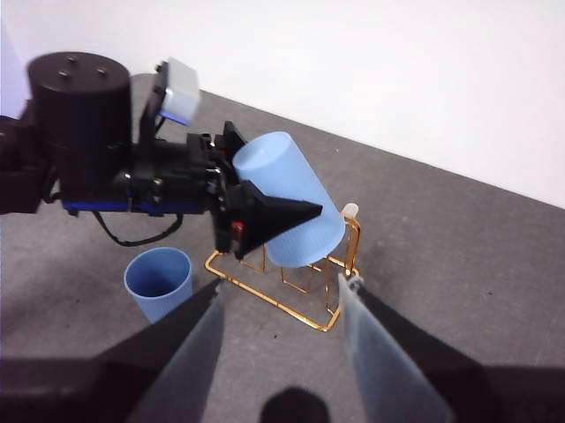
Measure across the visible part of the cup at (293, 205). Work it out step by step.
Physical size ≈ 12.7 cm
Opposite edges: (266, 134), (315, 261)
Size in the image = √((315 - 266)² + (261 - 134)²) = 136 px
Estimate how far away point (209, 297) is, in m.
0.11
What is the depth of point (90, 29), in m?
1.11
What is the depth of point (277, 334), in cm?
57.0
